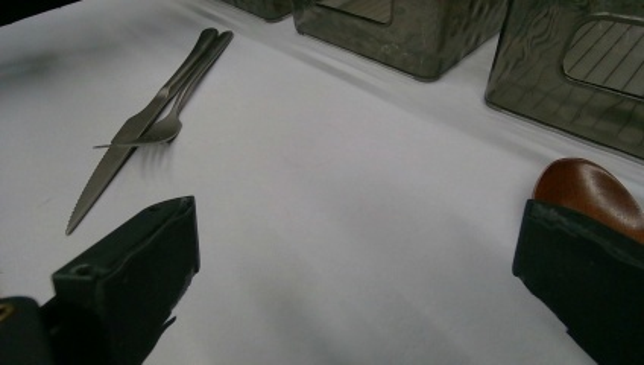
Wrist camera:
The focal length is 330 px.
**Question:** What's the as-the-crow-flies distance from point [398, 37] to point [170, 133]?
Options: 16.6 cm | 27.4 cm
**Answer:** 16.6 cm

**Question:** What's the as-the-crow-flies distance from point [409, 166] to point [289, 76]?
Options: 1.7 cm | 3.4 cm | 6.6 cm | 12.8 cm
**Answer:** 12.8 cm

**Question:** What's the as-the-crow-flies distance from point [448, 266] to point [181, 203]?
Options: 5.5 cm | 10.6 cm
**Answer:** 10.6 cm

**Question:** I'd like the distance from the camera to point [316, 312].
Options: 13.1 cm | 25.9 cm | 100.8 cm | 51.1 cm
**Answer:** 13.1 cm

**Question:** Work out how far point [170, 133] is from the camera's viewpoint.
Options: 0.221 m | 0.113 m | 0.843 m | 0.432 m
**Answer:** 0.221 m

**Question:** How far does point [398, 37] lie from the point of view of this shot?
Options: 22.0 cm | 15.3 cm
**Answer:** 22.0 cm

